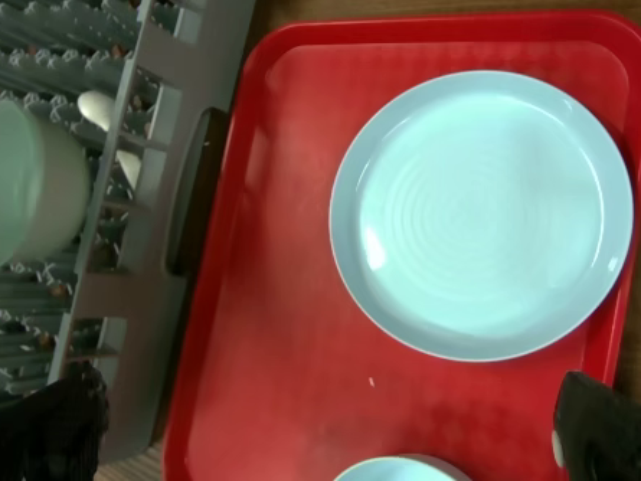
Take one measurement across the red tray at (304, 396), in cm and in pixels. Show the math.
True size ≈ 29.7 cm
Opposite edges: (212, 220), (629, 281)
Size in pixels = √((629 − 212)² + (281 − 220)²) = 421 px
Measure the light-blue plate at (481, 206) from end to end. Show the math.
True size ≈ 18.5 cm
Opposite edges: (330, 216), (631, 216)
Size in pixels = 631 − 330 = 301 px
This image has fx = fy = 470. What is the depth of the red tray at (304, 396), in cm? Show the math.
Depth = focal length × true size / size in pixels = 470 × 29.7 / 421 = 33.2 cm
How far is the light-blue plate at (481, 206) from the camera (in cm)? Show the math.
Depth = focal length × true size / size in pixels = 470 × 18.5 / 301 = 28.9 cm
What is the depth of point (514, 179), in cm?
30.0
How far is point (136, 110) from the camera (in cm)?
36.1
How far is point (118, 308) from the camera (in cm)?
35.3
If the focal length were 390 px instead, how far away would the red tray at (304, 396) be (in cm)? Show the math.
Depth = focal length × true size / size in pixels = 390 × 29.7 / 421 = 27.5 cm
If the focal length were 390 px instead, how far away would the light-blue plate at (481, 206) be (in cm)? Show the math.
Depth = focal length × true size / size in pixels = 390 × 18.5 / 301 = 24.0 cm
